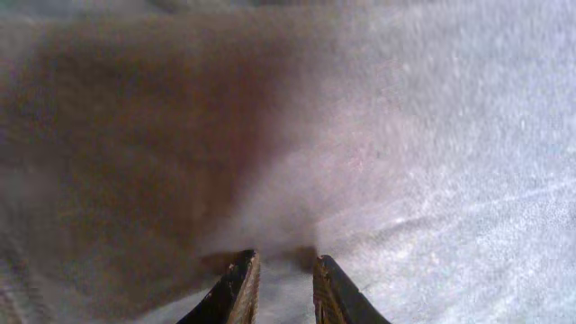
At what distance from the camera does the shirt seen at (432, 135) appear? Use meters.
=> about 0.103 m
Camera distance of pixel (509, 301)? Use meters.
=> about 0.129 m
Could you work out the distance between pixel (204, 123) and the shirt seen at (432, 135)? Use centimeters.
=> about 7.7 cm
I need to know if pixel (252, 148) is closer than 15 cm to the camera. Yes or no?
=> yes
